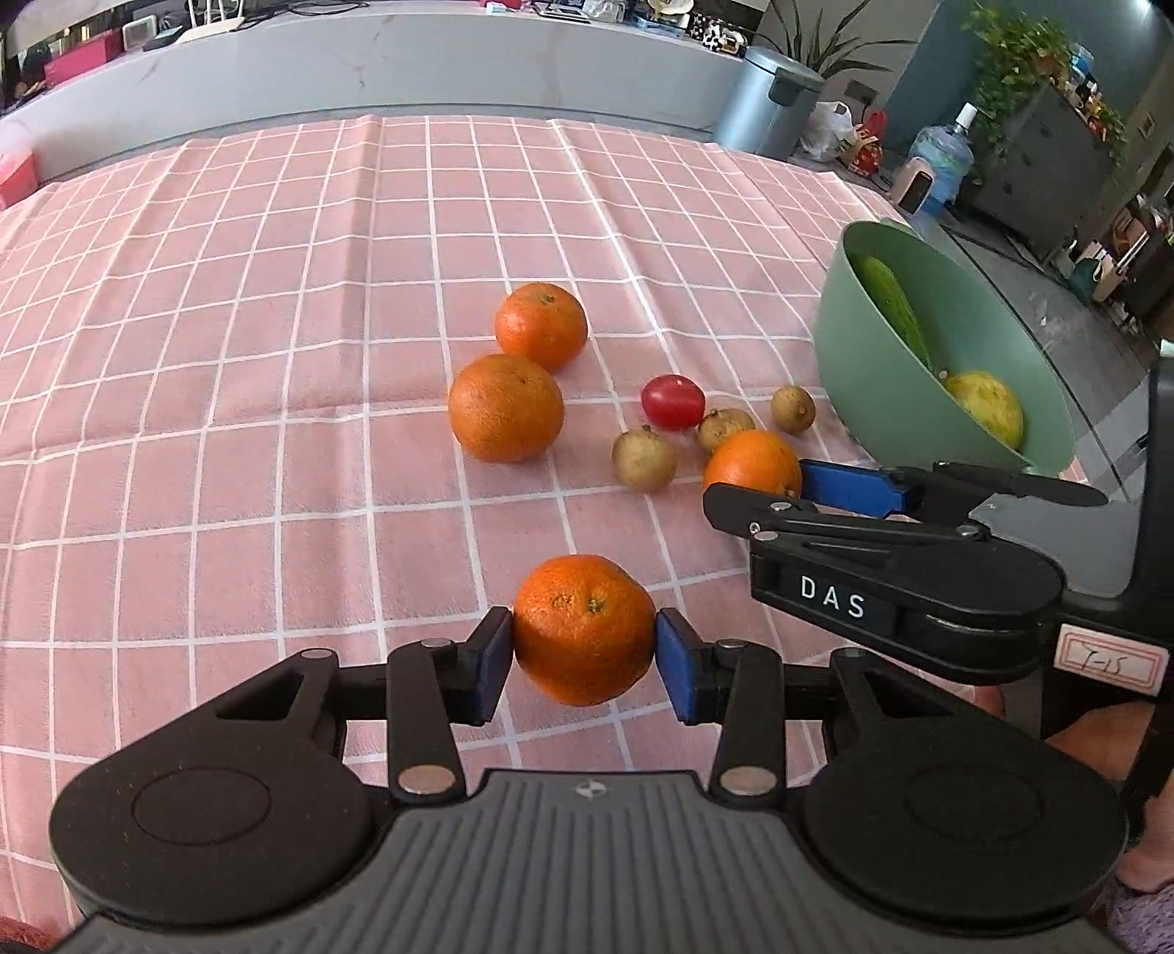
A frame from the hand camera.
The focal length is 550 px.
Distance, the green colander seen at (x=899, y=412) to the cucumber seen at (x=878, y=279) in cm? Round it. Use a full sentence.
The Euclidean distance from the green colander seen at (x=899, y=412) to the cucumber seen at (x=878, y=279) measures 11 cm.
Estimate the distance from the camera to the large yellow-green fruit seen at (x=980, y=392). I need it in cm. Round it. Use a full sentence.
In this image, the depth of the large yellow-green fruit seen at (x=980, y=392) is roughly 26 cm.
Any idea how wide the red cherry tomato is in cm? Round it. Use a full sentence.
The real width of the red cherry tomato is roughly 3 cm.
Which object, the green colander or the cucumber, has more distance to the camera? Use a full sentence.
Between the green colander and the cucumber, the object deeper in the scene is the cucumber.
